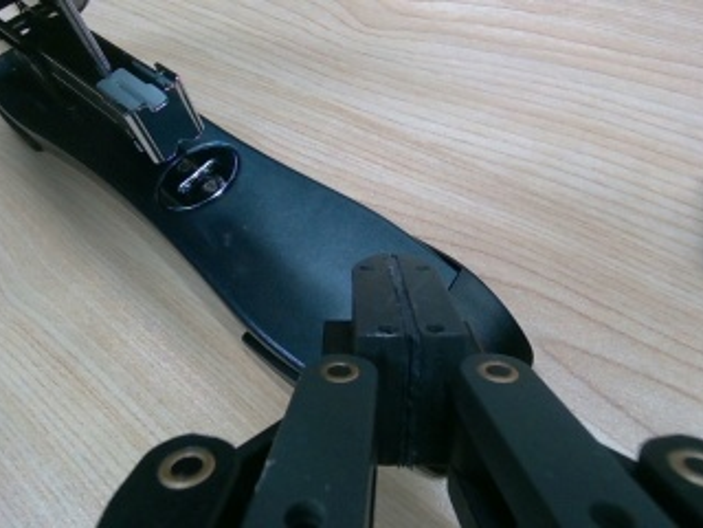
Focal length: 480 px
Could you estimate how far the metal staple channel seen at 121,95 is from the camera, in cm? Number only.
13
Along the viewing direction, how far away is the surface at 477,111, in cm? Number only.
17
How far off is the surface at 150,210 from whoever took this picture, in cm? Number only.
14
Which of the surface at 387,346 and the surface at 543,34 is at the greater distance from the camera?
surface at 543,34
